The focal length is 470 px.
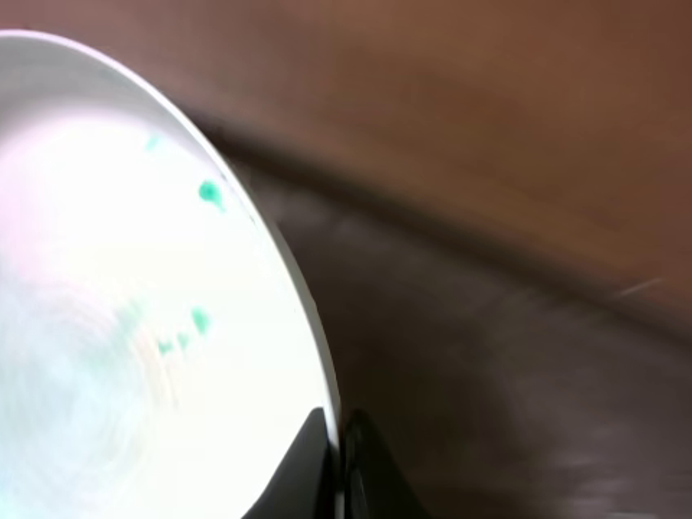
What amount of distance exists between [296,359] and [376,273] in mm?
96

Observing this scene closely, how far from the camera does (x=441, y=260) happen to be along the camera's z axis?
0.199m

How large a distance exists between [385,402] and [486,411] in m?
0.041

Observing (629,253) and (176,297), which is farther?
(629,253)

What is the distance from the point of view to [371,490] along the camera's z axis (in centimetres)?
6.1

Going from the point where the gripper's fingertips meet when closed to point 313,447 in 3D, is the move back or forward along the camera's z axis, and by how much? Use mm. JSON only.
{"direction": "back", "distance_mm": 21}

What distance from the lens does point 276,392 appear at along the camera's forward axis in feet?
0.363

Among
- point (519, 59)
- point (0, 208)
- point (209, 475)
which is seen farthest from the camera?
point (519, 59)

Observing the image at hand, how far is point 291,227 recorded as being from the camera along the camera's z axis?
0.667 ft

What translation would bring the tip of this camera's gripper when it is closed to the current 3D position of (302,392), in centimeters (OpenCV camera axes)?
(-0.9, -0.4, 1.3)

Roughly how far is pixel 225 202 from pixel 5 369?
3.73 inches

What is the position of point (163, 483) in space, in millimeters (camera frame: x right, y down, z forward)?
(-48, 59, 123)

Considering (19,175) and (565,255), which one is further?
(565,255)

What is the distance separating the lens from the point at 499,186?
205mm

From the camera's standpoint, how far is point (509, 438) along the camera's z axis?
188mm

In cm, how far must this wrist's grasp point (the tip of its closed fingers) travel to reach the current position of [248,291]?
3.8

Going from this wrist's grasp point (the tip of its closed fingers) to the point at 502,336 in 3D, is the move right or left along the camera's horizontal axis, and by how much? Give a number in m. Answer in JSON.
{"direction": "right", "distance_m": 0.066}

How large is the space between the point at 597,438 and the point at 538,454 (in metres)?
0.024

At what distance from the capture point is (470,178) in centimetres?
20.6

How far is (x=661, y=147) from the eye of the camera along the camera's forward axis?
20.7cm

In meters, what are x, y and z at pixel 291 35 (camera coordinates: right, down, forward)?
(-0.026, -0.106, 0.220)

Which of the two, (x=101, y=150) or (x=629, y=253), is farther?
(x=629, y=253)

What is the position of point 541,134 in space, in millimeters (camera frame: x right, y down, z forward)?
(87, -56, 209)

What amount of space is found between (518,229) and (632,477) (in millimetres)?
107

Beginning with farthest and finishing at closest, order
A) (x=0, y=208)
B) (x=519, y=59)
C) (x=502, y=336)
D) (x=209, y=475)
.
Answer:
(x=519, y=59), (x=502, y=336), (x=0, y=208), (x=209, y=475)

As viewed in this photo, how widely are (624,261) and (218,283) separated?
171 millimetres

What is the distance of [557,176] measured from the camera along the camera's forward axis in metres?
0.206
